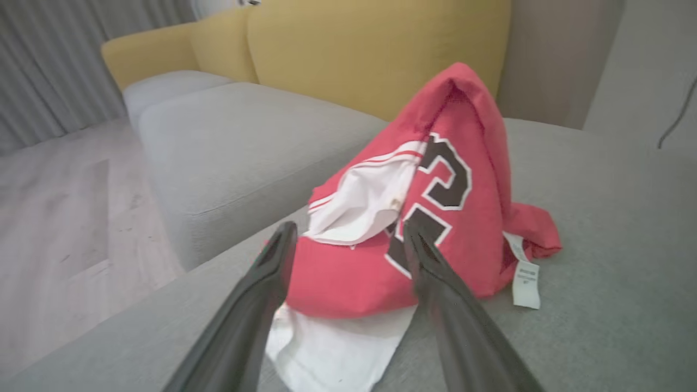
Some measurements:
Operator: camera to pixel x=286, y=330 distance pls
A rough figure will do.
Robot: Approximately 21 centimetres.
Operator: Which is closest to the camera between pixel x=549, y=111 and pixel x=574, y=214?
Robot: Pixel x=574, y=214.
Operator: Kindly provide the distance between pixel x=575, y=49 and pixel x=196, y=137. A rough figure will do.
Robot: Approximately 96 centimetres.
Operator: how much behind pixel x=595, y=328 is pixel x=575, y=49
A rough figure will do.
Robot: Approximately 42 centimetres.
Operator: the camera and pixel x=163, y=53 less than 80 centimetres apart?
Robot: No.
Operator: So how far away from us is pixel x=196, y=137 in this picture? A rough figure will do.
Robot: Approximately 68 centimetres.
